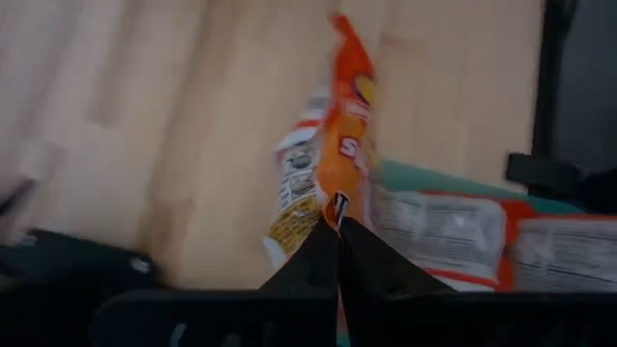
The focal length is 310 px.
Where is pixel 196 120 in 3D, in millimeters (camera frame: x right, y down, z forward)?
(-107, -53, 290)

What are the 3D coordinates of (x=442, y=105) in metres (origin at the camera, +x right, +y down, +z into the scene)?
(0.122, -0.066, 0.288)

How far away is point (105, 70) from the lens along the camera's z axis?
0.302m

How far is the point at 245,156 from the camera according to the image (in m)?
0.283

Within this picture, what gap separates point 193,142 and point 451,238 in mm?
241

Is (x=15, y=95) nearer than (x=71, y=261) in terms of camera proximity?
No

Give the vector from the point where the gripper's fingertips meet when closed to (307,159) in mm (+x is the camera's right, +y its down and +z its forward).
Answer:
(-12, -26, 18)

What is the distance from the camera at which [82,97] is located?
29.7 cm

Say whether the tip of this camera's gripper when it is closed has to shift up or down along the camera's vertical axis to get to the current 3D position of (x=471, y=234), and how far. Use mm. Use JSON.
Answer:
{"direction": "down", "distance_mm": 29}

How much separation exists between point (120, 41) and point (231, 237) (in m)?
0.225

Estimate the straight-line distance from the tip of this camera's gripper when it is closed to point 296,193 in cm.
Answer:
2.3

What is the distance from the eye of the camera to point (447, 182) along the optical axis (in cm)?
27.4

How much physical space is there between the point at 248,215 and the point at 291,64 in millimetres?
148

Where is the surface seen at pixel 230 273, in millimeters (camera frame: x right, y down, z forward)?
(-68, 82, 265)

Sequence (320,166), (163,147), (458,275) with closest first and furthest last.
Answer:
(320,166) < (458,275) < (163,147)

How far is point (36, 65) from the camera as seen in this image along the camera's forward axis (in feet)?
1.000

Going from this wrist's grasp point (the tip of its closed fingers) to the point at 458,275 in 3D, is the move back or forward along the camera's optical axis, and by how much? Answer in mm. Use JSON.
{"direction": "forward", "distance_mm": 140}

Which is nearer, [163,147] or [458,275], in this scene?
[458,275]

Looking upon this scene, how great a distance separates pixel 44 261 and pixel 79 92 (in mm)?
158

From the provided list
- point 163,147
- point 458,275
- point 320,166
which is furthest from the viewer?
point 163,147

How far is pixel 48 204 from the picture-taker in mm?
279

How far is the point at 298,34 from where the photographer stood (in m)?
0.304

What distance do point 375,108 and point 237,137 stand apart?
13.0 centimetres

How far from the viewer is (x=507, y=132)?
0.282 metres

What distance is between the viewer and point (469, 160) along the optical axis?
278mm

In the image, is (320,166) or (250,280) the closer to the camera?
(320,166)

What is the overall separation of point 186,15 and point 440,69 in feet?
0.836
